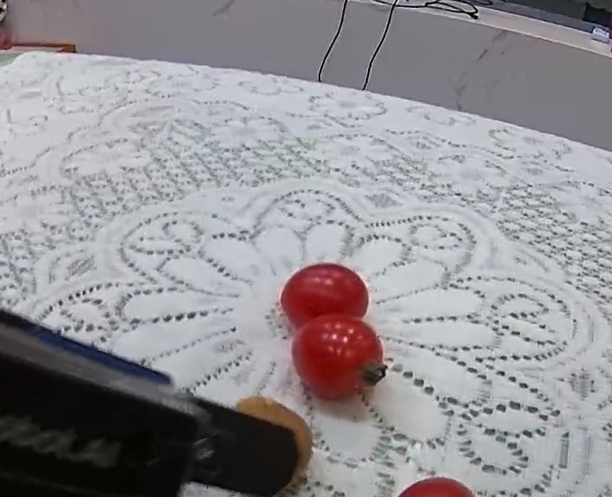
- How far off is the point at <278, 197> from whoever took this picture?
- 356 millimeters
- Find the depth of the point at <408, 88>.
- 1549 millimeters
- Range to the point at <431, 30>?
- 1469 millimeters
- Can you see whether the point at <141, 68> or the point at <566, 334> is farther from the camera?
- the point at <141, 68>
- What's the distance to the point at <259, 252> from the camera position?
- 304 millimeters
